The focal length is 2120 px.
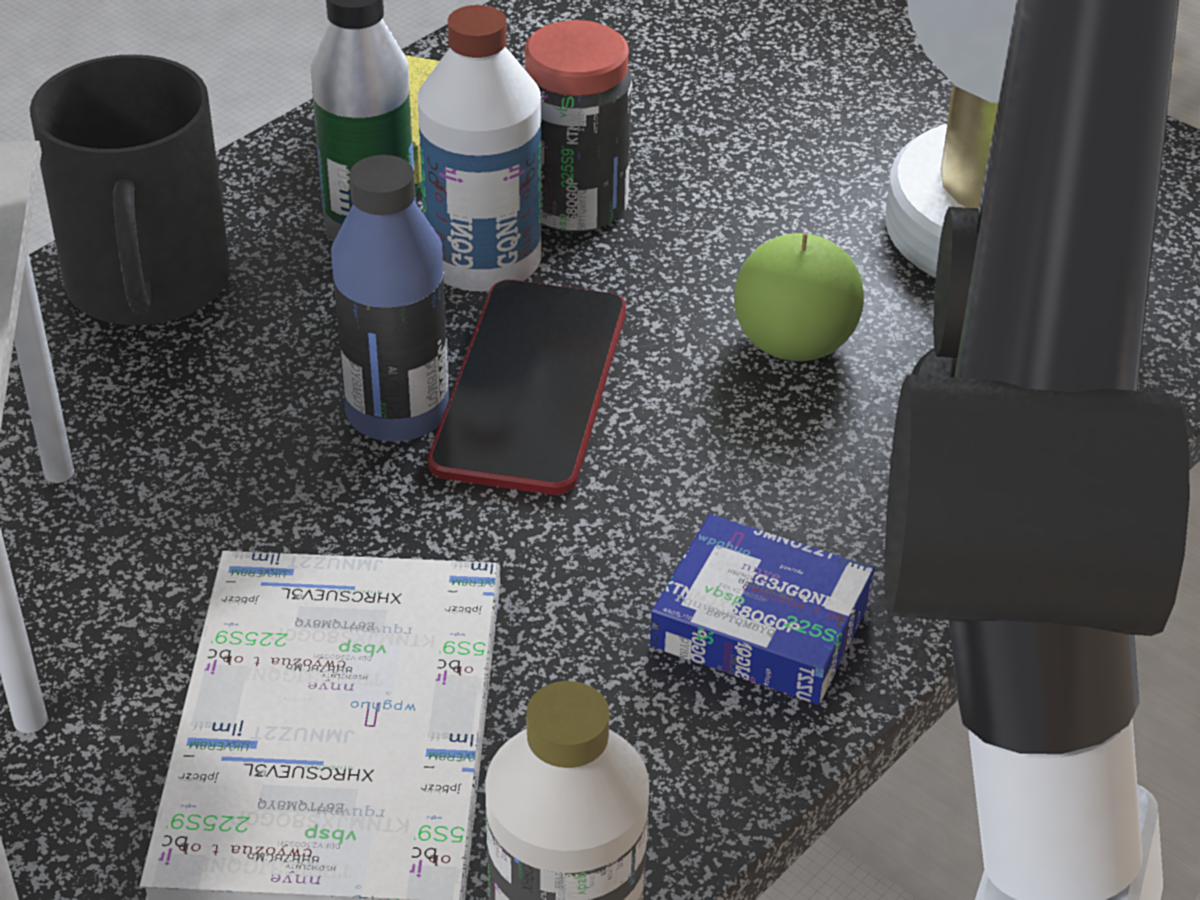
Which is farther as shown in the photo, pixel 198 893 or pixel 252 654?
pixel 252 654

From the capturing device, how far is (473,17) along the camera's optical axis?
42.55 inches

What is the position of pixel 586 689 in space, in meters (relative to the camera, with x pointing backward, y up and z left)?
(-0.772, -0.087, 0.005)

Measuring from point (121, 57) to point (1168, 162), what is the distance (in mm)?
608

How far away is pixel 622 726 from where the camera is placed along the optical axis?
934mm

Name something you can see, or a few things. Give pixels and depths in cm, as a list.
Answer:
- box (762,608): 95.3 cm
- phone (529,388): 108.6 cm

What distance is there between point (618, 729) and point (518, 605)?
0.09 metres

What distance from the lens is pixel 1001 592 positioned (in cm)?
59.8

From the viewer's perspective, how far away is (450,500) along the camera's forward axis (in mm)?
1037

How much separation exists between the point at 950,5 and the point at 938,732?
838 mm

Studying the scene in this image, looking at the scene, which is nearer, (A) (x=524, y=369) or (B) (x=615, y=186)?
(A) (x=524, y=369)

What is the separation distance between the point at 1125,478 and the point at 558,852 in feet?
0.92

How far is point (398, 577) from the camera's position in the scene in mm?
978

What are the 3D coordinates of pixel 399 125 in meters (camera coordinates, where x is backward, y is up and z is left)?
(-1.139, 0.175, 0.108)

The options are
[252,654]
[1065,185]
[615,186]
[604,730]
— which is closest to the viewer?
[1065,185]

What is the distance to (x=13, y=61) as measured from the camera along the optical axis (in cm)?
290.6

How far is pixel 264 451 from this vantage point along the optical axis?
3.480ft

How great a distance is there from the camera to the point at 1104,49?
27.33 inches
